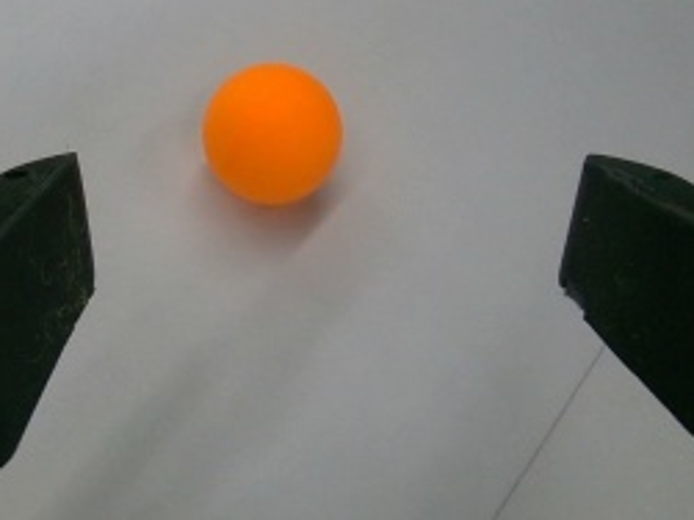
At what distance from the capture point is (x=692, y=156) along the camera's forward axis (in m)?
0.234

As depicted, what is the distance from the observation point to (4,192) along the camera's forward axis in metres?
0.080

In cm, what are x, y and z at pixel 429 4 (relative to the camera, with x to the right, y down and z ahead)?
(3.2, -10.2, 24.0)

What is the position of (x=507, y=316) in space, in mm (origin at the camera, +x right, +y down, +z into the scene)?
(47, 17, 186)

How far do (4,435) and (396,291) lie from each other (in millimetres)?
124

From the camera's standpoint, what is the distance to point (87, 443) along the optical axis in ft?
0.471

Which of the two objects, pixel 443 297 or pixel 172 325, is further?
pixel 443 297

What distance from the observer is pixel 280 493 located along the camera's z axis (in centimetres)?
15.0

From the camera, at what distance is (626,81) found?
245 mm

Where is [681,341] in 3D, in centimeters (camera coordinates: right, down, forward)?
(4.3, 1.1, 8.3)

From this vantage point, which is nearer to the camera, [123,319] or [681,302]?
[681,302]

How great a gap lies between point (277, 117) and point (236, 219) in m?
0.037

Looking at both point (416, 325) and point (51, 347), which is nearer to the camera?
point (51, 347)

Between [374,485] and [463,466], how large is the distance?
25 millimetres

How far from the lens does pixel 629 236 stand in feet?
0.296

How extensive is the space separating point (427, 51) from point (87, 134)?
0.127 meters

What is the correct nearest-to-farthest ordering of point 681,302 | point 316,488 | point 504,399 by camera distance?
point 681,302 < point 316,488 < point 504,399

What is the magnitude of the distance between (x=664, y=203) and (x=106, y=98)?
6.50 inches

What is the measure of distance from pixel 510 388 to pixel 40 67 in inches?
7.01

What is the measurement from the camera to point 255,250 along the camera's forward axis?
0.578 feet

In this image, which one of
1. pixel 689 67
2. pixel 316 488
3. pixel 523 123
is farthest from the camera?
pixel 689 67

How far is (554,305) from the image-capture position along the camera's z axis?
192 mm

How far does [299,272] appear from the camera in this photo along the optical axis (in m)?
0.177
